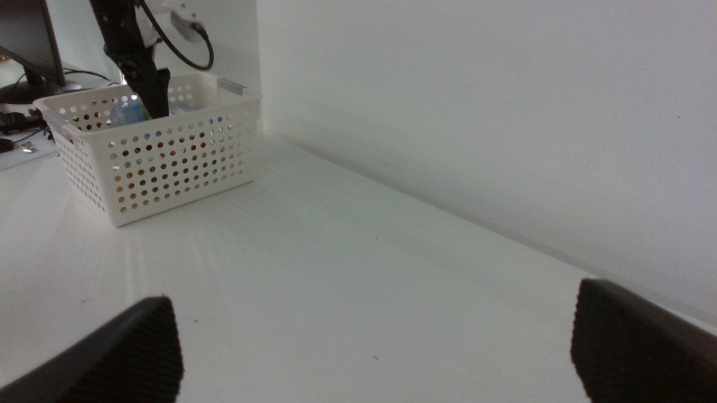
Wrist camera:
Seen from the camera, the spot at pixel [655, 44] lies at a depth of 556 mm.
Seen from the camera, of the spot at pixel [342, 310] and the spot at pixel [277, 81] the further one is the spot at pixel [277, 81].
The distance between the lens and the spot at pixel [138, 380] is 103 mm.
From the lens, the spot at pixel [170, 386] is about 116 mm away.
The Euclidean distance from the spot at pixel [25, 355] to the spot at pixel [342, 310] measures 315 mm.
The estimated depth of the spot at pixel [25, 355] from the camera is 489 mm.
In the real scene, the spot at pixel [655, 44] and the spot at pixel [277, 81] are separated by 661 mm, point to point.
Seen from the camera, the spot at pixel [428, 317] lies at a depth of 564 mm.
